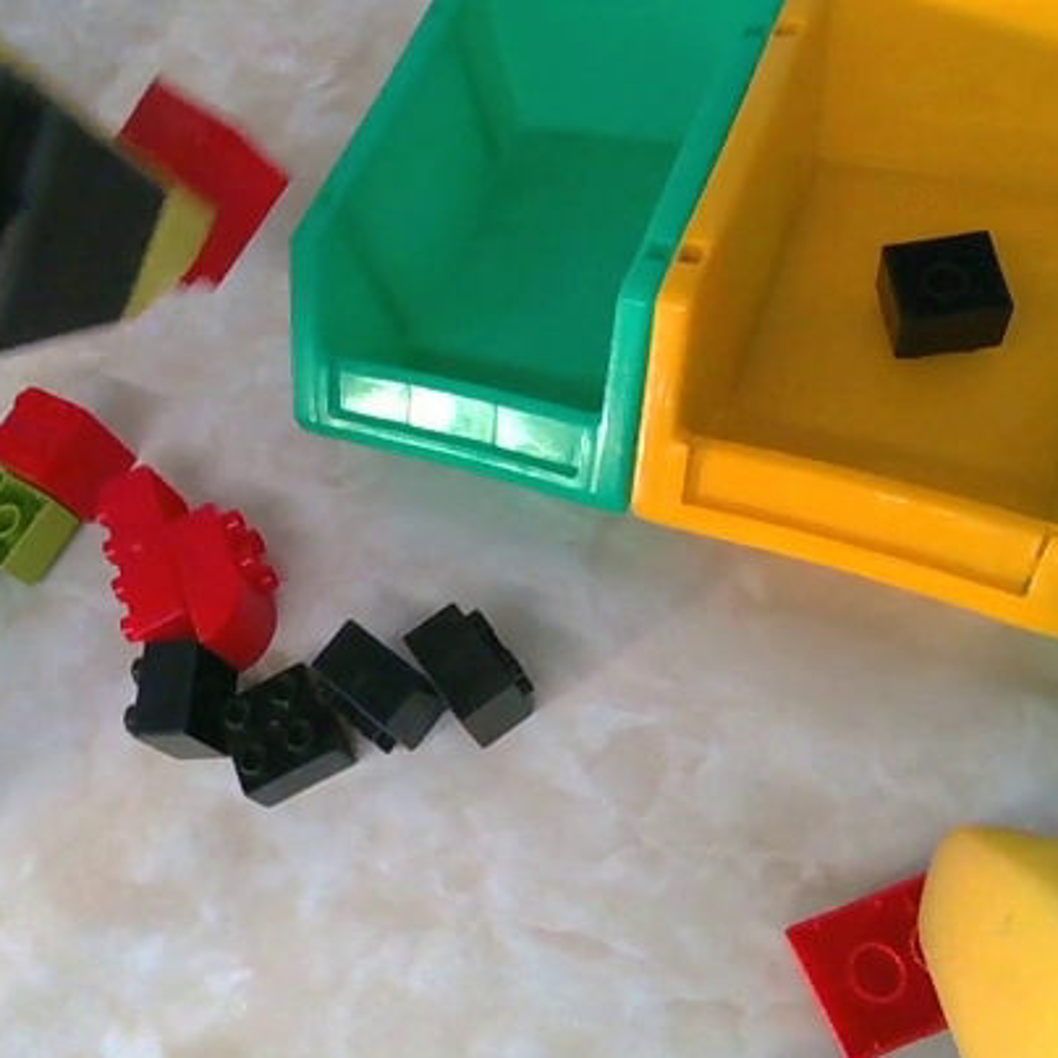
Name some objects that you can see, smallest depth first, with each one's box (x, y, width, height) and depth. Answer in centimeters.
black toy brick: [406, 605, 128, 141], 29.6 cm
black toy brick: [314, 621, 129, 131], 30.5 cm
black toy brick: [877, 230, 136, 129], 31.4 cm
black toy brick: [223, 665, 131, 142], 31.5 cm
black toy brick: [123, 642, 115, 117], 32.0 cm

